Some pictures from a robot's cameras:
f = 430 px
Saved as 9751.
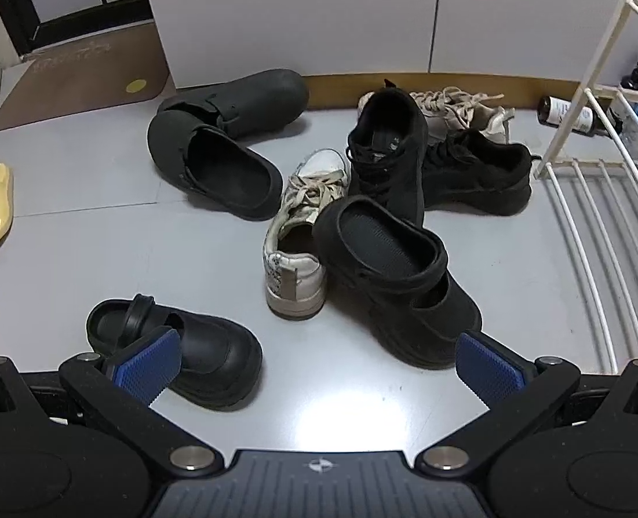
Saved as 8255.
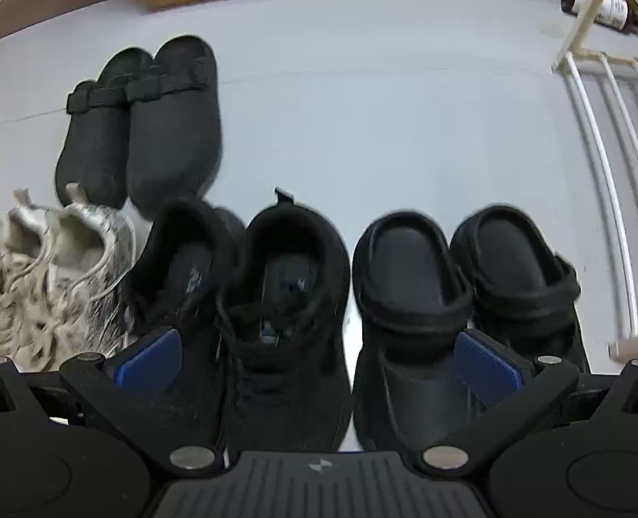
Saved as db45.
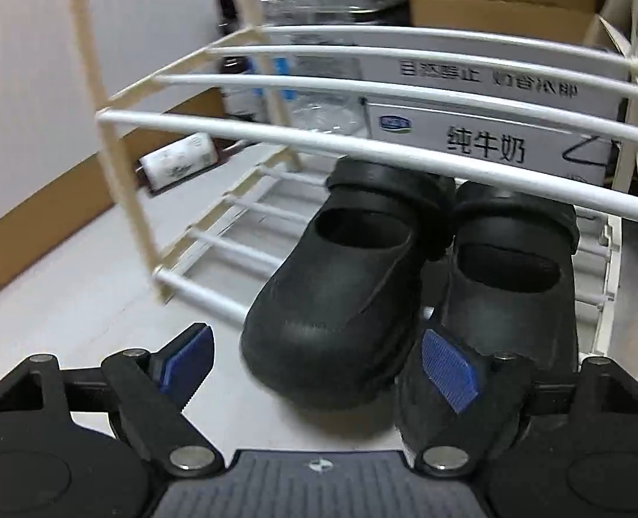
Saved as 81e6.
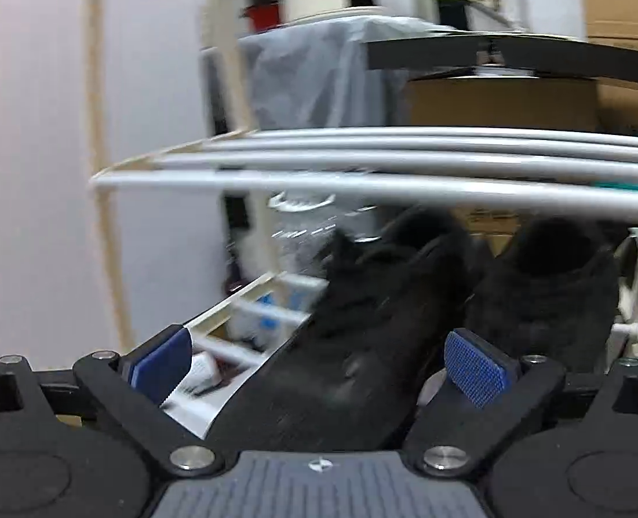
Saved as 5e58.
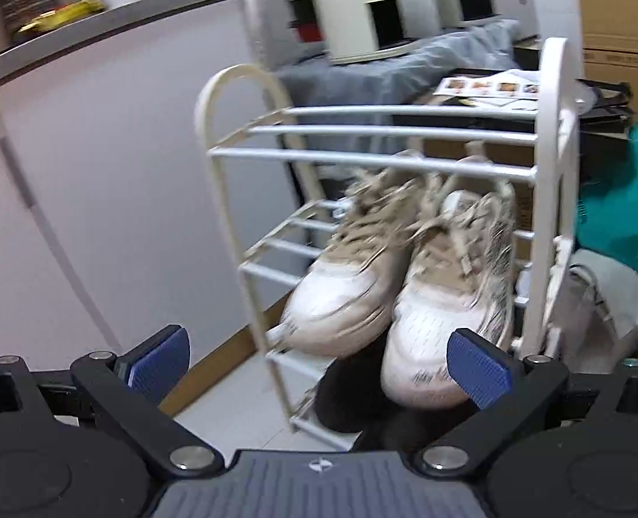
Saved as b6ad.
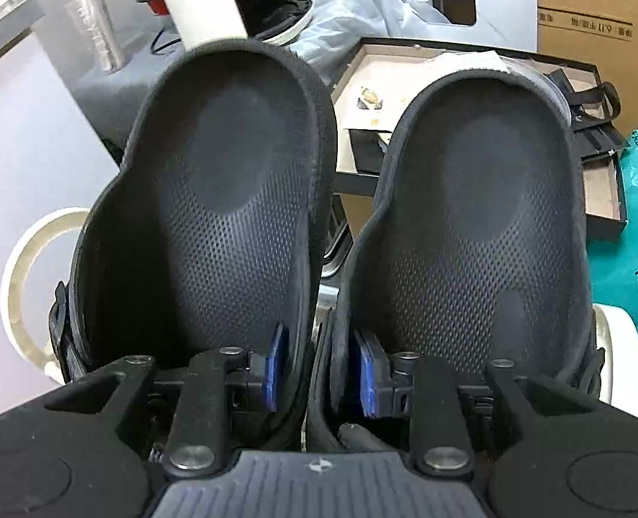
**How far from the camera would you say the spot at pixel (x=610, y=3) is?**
Approx. 46 cm.

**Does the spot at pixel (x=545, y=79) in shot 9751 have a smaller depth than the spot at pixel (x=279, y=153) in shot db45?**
No.

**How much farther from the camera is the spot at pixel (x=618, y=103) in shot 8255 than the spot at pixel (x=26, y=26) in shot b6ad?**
13 cm.

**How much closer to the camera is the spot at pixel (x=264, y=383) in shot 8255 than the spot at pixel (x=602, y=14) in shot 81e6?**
34 cm.

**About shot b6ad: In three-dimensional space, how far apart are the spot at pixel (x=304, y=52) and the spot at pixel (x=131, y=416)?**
Approx. 57 cm.

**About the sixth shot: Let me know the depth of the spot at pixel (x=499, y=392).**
Approx. 8 cm.

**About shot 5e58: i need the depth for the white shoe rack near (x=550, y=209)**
Approx. 28 cm.

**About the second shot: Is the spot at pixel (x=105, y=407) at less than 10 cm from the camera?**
Yes.

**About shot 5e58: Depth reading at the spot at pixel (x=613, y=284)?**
Approx. 63 cm.

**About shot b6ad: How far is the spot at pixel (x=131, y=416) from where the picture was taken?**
Approx. 7 cm.

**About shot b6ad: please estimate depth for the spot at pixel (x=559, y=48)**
Approx. 59 cm.

